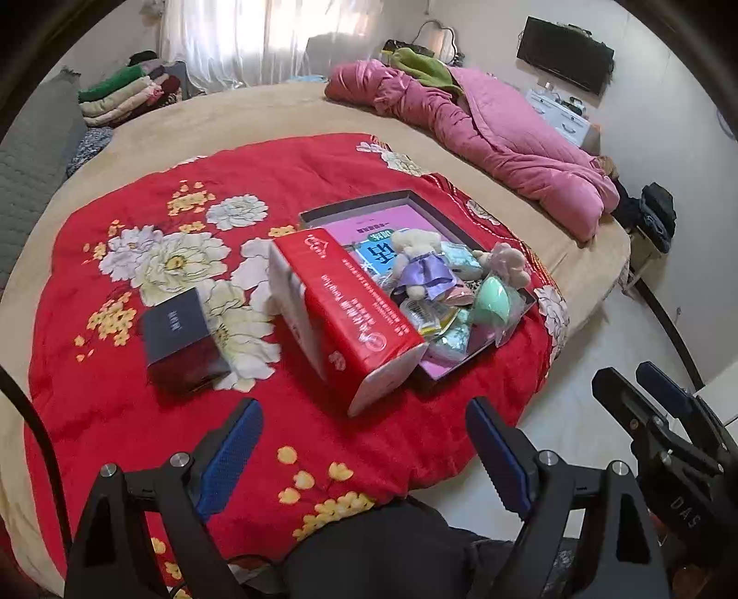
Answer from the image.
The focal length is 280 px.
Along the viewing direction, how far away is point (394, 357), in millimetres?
219 mm
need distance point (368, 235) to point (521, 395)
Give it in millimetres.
326 mm
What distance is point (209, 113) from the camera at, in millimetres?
808 mm
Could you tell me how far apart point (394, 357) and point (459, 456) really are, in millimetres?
168 mm
